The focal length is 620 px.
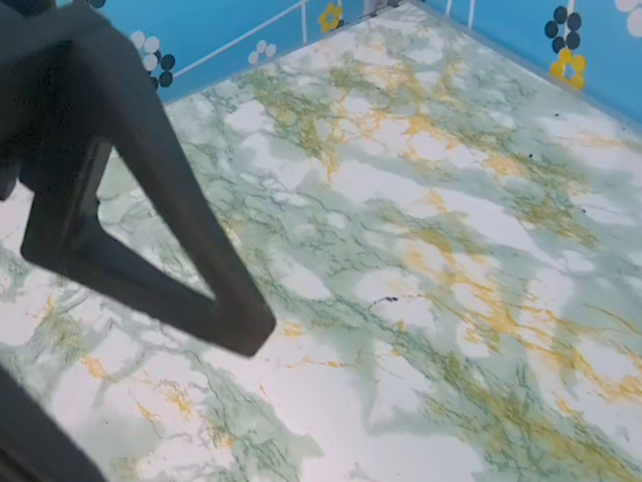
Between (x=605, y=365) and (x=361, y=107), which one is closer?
(x=605, y=365)

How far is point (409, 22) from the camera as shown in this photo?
712mm

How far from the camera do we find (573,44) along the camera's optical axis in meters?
0.64

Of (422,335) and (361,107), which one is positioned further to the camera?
(361,107)

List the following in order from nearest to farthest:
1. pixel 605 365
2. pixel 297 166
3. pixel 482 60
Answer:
pixel 605 365
pixel 297 166
pixel 482 60

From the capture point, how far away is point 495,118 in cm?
59.0

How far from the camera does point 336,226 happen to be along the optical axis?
502 millimetres

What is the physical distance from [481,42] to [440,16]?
69mm

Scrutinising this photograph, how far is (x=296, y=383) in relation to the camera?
40.2 centimetres

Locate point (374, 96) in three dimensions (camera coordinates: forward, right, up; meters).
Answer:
(0.623, 0.042, 0.124)

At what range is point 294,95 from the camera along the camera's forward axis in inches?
24.84

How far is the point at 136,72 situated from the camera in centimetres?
15.0

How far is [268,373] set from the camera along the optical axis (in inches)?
16.01

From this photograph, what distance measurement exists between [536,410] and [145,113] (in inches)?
12.61

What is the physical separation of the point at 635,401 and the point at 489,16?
430mm

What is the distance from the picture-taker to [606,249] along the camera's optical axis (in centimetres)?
48.2

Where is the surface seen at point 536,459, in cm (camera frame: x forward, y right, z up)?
(37.1, 11.3, -11.5)

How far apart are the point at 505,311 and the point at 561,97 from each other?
9.30 inches

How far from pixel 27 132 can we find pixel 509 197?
0.43 m

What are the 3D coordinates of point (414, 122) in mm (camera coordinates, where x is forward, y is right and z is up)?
(593, 74, 95)

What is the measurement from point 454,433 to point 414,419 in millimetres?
23

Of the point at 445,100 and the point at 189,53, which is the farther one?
the point at 189,53

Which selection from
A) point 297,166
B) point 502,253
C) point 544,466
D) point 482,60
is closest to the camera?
point 544,466
